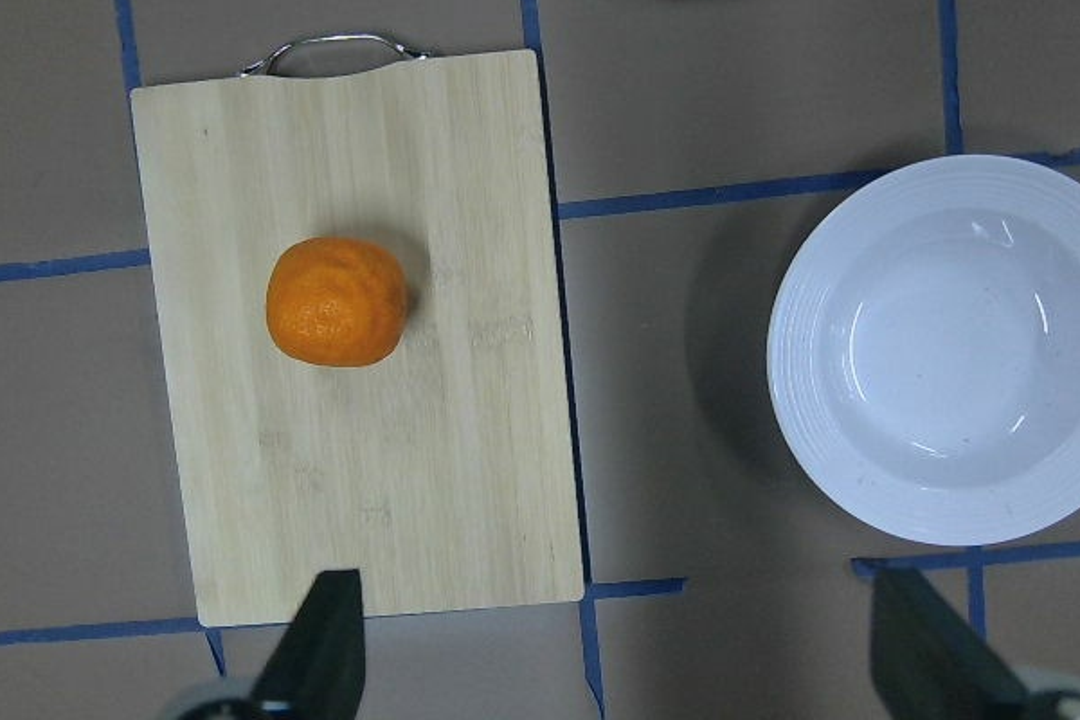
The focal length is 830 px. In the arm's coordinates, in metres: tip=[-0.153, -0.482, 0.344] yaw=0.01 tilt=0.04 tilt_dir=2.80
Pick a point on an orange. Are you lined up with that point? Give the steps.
Orange: pixel (337, 288)
Going straight down, the gripper lands at: (587, 333)
Error right in the image ≈ -0.132 m
Error up in the image ≈ 0.035 m
Image right, in the arm's axes = (cos(yaw), sin(yaw)) = (cos(0.01), sin(0.01)) = (1.000, 0.010)
Image up, in the arm's axes = (-sin(yaw), cos(yaw)) = (-0.010, 1.000)
Move = error right × image right + error up × image up = -0.132 × (1.000, 0.010) + 0.035 × (-0.010, 1.000) = (-0.132, 0.034) m
Goal = tip + move = (-0.153, -0.482) + (-0.132, 0.034) = (-0.285, -0.448) m
Distance to move = √((-0.132)² + 0.034²) = 0.136 m
Lined up (within 0.02 m)? 0.136 ≥ 0.02, so no
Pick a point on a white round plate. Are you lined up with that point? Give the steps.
White round plate: pixel (942, 346)
Going straight down, the gripper lands at: (587, 333)
Error right in the image ≈ 0.211 m
Error up in the image ≈ -0.009 m
Image right, in the arm's axes = (cos(yaw), sin(yaw)) = (cos(0.01), sin(0.01)) = (1.000, 0.010)
Image up, in the arm's axes = (-sin(yaw), cos(yaw)) = (-0.010, 1.000)
Move = error right × image right + error up × image up = 0.211 × (1.000, 0.010) + (-0.009) × (-0.010, 1.000) = (0.211, -0.007) m
Goal = tip + move = (-0.153, -0.482) + (0.211, -0.007) = (0.058, -0.489) m
Distance to move = √(0.211² + (-0.007)²) = 0.211 m
Lined up (within 0.02 m)? 0.211 ≥ 0.02, so no
